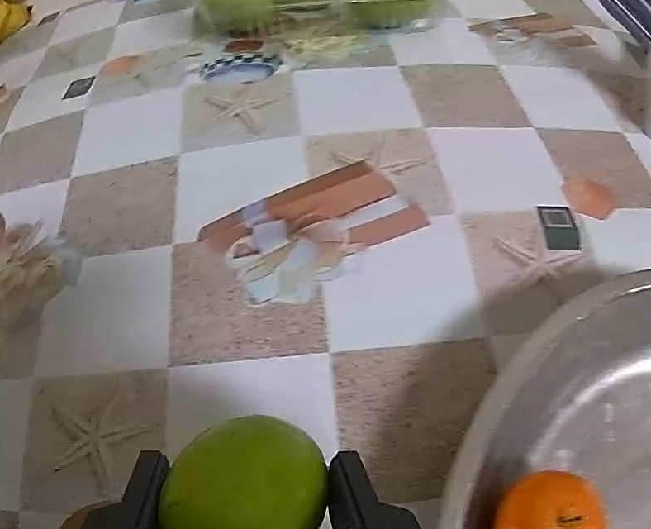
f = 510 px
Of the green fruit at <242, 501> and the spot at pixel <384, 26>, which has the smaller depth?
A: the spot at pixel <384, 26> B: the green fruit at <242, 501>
B
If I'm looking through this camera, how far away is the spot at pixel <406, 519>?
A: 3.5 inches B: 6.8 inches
A
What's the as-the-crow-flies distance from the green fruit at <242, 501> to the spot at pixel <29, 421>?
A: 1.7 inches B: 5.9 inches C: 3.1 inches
B
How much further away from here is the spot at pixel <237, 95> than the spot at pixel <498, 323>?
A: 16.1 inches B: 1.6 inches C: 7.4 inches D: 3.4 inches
D
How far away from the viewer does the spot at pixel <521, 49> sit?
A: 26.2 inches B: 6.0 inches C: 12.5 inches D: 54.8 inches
C
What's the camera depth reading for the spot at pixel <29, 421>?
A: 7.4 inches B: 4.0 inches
A
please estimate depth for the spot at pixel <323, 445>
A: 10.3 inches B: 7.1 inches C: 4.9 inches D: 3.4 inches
B
